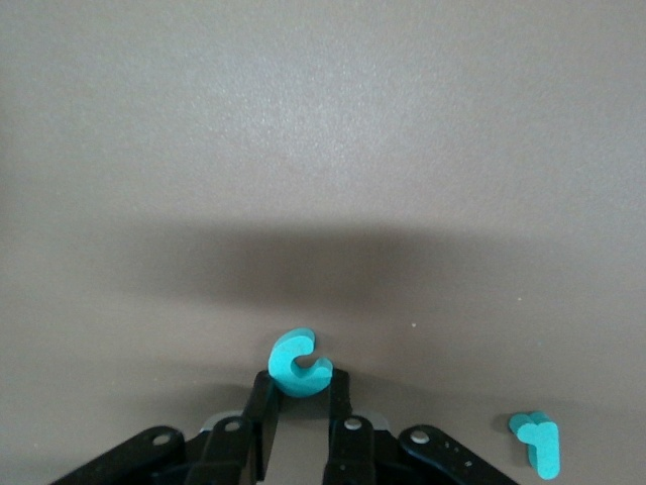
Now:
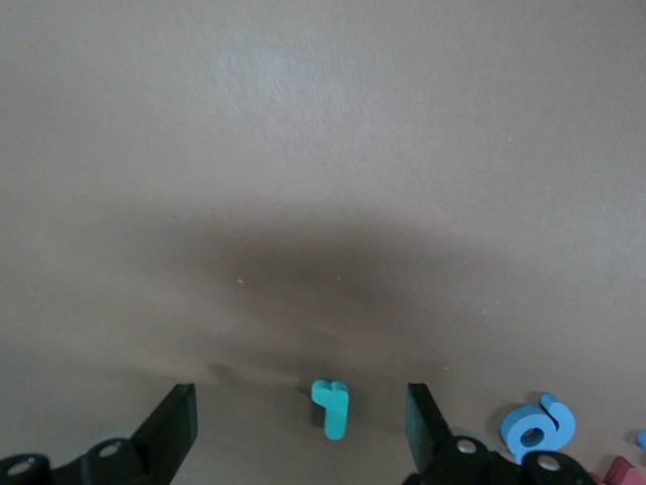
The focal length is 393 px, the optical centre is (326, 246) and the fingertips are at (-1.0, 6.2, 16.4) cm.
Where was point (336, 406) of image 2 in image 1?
[545, 440]
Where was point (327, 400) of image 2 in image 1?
[532, 435]
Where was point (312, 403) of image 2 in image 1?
[515, 441]
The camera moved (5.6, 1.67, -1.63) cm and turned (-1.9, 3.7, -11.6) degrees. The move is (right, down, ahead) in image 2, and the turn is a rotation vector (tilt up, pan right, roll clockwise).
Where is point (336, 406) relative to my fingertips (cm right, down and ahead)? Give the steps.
Same point in image 1: (545, 440)
Lens distortion: small
Corrected for the turn = (545, 440) rotated by (1.9, -3.7, 11.6) degrees = (470, 454)
Parallax in x = 470 - 336 = 134 px
Pixels from centre = 470 - 326 = 144 px
Depth = (focal length * move right - pixels from centre * move ahead) / parallax = (393 * 5.6 - 144 * (-1.63)) / 134 = (2200.8 - (-234.72)) / 134 = 2435.52 / 134 = 18.2 cm
Right of the camera = (x - centre x) * depth / focal length = (336 - 326) * 18.2 / 393 = 0.5 cm
Down from the camera = (y - centre y) * depth / focal length = (406 - 246) * 18.2 / 393 = 7.4 cm
From the fingertips = (right, down, depth) - fingertips = (0.5, 7.4, 18.2) - (-1.0, 6.2, 16.4) = (1.5, 1.2, 1.8) cm
Would the fingertips close on that exact spot? no
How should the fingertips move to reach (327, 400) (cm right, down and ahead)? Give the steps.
Same point in image 1: (532, 435)
Lens distortion: small
Corrected for the turn = (532, 435) rotated by (1.9, -3.7, 11.6) degrees = (459, 448)
Parallax in x = 459 - 327 = 132 px
Pixels from centre = 459 - 326 = 133 px
Depth = (focal length * move right - pixels from centre * move ahead) / parallax = (393 * 5.6 - 133 * (-1.63)) / 132 = (2200.8 - (-216.79)) / 132 = 2417.59 / 132 = 18.3 cm
Right of the camera = (x - centre x) * depth / focal length = (327 - 326) * 18.3 / 393 = 0.0 cm
Down from the camera = (y - centre y) * depth / focal length = (400 - 246) * 18.3 / 393 = 7.2 cm
From the fingertips = (right, down, depth) - fingertips = (0.0, 7.2, 18.3) - (-1.0, 6.2, 16.4) = (1.0, 1.0, 1.9) cm
Would the fingertips close on that exact spot? no
